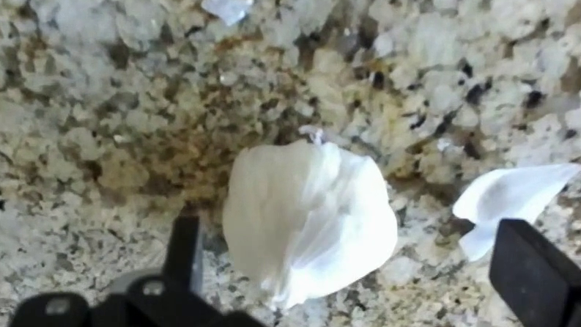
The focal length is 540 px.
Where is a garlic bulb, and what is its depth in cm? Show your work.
Pixel: (309, 217)
Opposite edges: (226, 240), (386, 192)
Span in the image = sqrt((386 - 226)^2 + (240 - 192)^2) = 167 px
True span ≈ 5.6 cm
Depth = focal length * true span / span in the image = 540 * 5.6 / 167 = 18.1 cm
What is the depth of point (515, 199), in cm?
19.7
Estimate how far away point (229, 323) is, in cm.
9.6
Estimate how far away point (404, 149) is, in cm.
19.5
